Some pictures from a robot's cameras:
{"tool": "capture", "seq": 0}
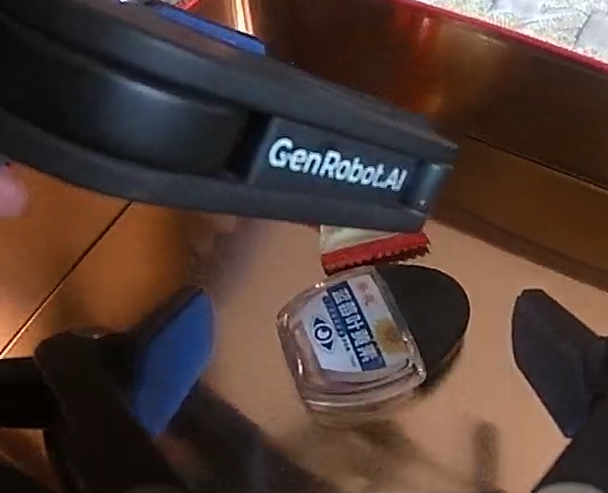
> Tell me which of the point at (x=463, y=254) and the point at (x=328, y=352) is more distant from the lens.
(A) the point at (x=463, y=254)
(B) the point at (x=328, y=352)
(A)
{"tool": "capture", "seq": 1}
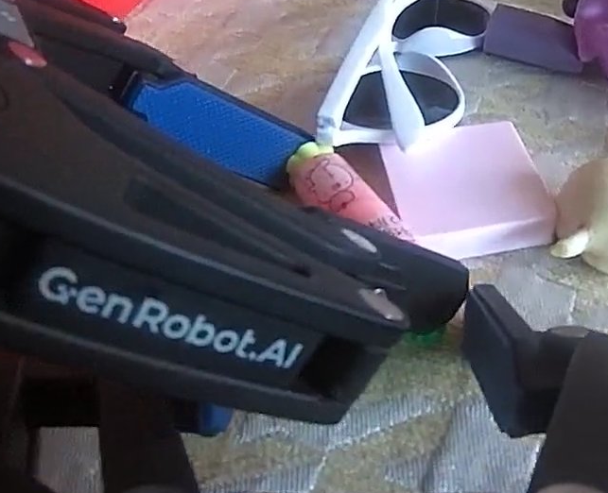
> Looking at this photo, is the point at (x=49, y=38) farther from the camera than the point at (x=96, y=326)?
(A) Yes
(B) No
(A)
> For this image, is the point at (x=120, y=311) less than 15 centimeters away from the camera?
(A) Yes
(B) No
(A)
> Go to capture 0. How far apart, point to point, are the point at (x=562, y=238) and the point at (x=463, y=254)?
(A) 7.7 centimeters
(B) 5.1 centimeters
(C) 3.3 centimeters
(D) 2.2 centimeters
(C)
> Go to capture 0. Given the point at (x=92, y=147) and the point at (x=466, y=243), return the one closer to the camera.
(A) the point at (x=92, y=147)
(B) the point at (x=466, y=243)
(A)
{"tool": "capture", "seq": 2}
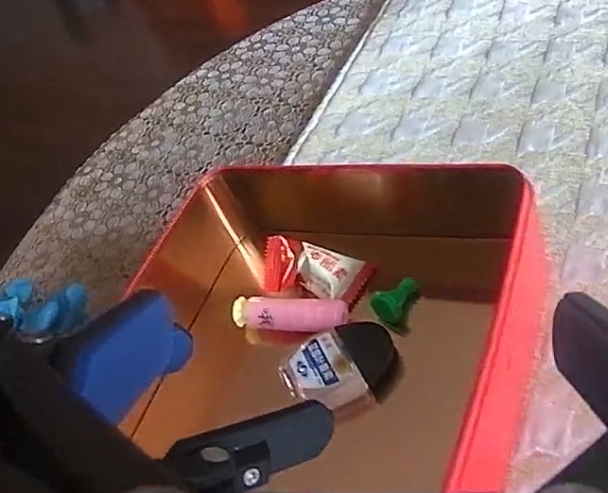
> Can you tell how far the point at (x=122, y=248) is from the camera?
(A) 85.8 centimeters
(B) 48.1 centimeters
(B)
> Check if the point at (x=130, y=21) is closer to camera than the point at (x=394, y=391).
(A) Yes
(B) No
(B)
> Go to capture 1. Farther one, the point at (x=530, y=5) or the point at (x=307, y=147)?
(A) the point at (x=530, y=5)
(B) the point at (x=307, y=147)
(A)
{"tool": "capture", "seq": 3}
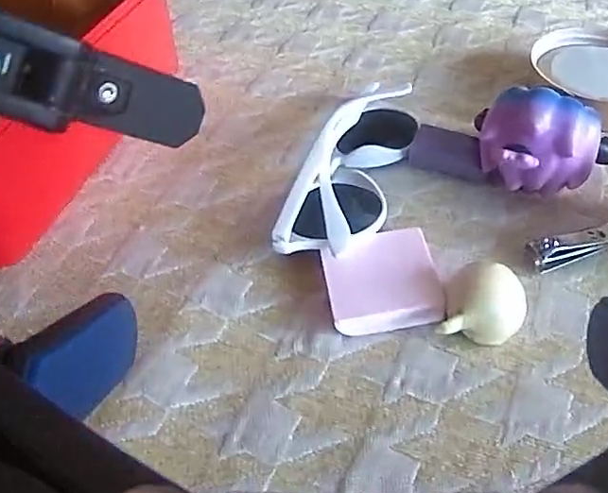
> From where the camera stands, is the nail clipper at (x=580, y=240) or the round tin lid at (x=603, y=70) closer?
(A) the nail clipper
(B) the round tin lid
(A)
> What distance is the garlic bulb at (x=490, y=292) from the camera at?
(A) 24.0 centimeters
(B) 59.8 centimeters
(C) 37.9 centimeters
(A)
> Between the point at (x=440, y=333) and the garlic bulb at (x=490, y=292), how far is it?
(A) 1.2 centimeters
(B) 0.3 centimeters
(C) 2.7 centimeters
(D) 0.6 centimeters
(C)
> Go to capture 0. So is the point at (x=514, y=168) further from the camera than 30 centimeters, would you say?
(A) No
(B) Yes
(A)
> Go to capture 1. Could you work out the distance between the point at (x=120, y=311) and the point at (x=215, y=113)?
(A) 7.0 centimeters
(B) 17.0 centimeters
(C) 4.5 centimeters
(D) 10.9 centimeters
(D)
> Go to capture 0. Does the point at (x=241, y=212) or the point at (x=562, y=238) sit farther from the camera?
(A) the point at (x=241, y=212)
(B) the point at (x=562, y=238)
(B)
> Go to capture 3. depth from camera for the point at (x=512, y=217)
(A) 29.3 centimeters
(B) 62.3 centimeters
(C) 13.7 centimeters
(A)
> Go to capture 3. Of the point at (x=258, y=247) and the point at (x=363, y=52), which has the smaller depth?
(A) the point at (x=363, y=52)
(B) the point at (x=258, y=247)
(B)
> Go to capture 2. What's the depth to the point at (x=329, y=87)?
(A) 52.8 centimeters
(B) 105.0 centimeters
(A)
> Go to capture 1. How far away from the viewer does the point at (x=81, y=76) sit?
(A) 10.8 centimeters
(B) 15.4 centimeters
(B)
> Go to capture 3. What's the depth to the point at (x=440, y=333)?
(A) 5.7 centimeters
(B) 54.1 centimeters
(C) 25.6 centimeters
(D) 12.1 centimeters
(C)
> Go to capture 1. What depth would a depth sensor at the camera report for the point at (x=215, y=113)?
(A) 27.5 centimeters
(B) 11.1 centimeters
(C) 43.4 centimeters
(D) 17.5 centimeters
(D)
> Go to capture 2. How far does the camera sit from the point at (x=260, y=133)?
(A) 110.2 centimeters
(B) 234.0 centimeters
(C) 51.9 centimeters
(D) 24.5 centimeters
(C)
